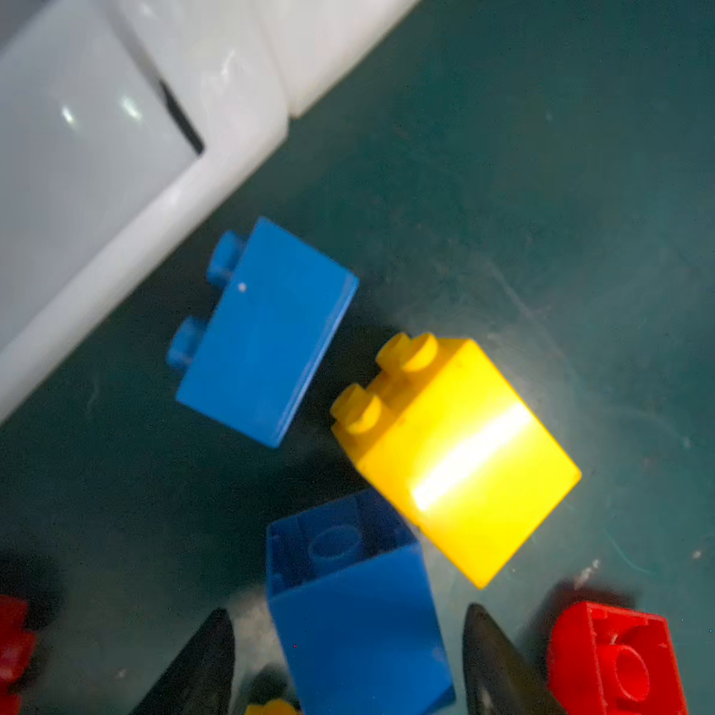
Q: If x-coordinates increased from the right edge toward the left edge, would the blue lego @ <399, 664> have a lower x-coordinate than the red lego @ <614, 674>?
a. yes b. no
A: b
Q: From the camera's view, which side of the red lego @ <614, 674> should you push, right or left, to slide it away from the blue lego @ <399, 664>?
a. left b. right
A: a
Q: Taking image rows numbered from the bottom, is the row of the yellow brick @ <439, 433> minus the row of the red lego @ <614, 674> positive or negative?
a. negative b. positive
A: b
